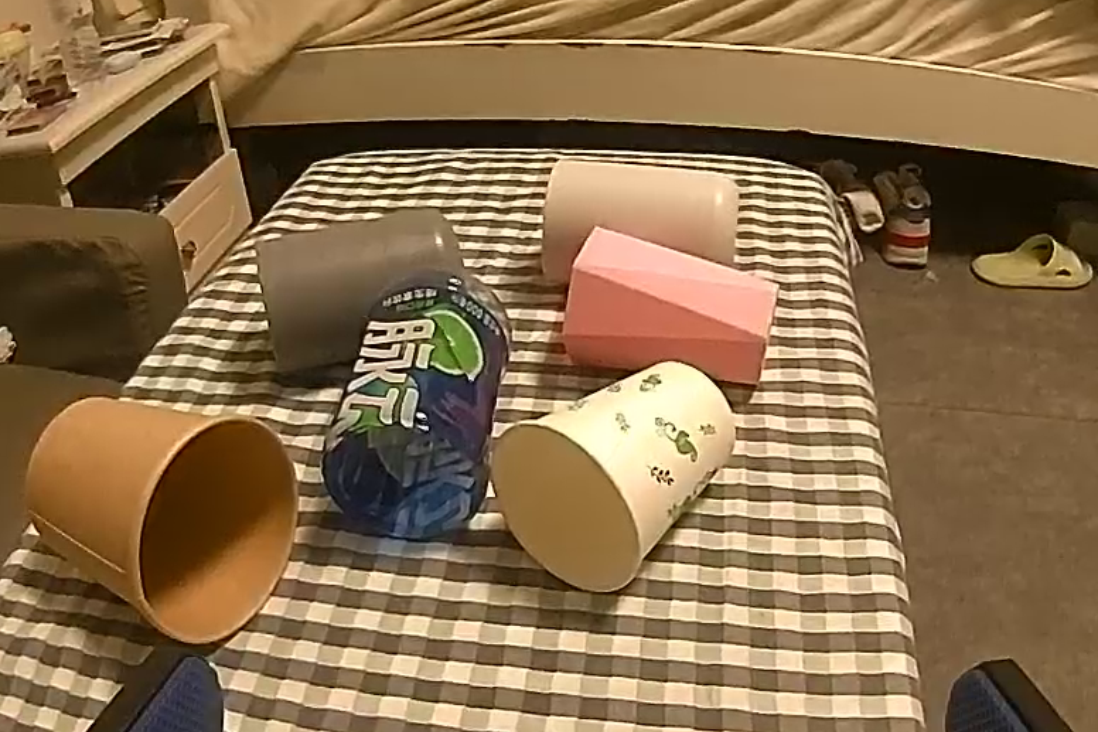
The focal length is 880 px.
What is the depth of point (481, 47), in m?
1.318
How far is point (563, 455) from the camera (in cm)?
30.8
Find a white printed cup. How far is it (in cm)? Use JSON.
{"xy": [592, 480], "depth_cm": 30.3}
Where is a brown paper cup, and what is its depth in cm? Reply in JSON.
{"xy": [191, 557], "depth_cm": 34.6}
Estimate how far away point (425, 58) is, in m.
1.340
